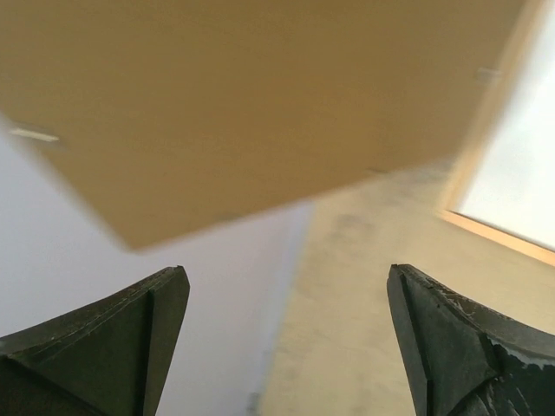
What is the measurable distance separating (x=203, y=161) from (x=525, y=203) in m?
0.373

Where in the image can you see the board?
(238, 104)

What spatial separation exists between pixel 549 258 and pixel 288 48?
35.8cm

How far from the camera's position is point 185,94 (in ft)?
0.886

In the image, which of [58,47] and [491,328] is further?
[58,47]

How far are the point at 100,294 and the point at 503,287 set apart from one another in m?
0.571

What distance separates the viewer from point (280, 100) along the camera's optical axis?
0.965ft

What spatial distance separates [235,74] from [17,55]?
4.93 inches

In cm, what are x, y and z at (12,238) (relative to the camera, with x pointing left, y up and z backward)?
(34.7, -4.1, -51.6)

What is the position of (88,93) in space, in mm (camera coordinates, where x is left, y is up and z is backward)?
(121, 74, -251)

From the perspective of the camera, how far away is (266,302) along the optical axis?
0.783 metres

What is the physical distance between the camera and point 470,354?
0.259ft

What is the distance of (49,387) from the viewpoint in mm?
74

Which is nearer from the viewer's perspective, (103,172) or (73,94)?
(73,94)

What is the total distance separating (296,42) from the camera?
25.6 centimetres

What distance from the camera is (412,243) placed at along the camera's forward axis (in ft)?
1.748

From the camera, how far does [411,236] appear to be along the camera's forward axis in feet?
1.762

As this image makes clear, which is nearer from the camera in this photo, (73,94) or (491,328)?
(491,328)
